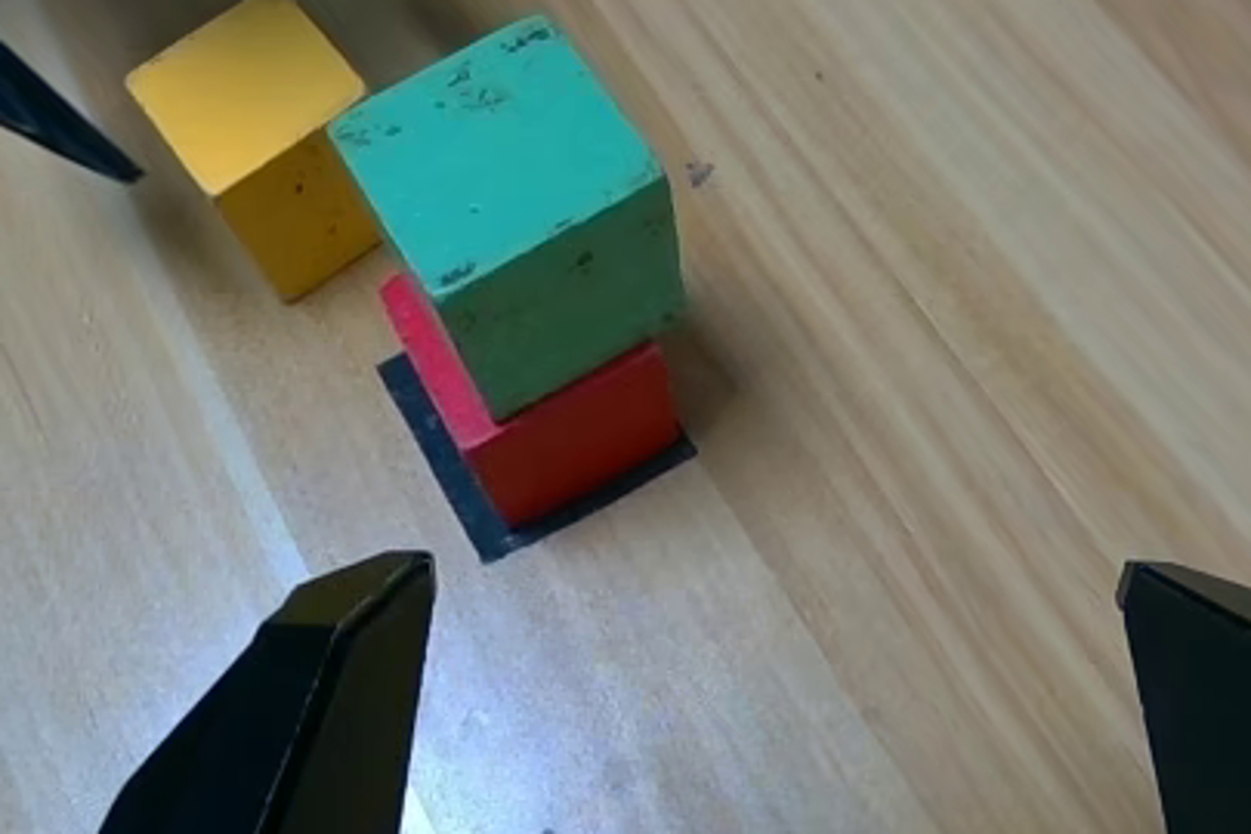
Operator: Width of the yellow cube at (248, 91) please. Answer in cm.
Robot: 3.7 cm, roughly.
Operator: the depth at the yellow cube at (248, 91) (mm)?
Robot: I'd say 245 mm.
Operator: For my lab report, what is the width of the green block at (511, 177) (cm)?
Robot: Approximately 3.9 cm.
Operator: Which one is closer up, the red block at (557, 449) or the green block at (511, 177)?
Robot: The nearer one is the green block.
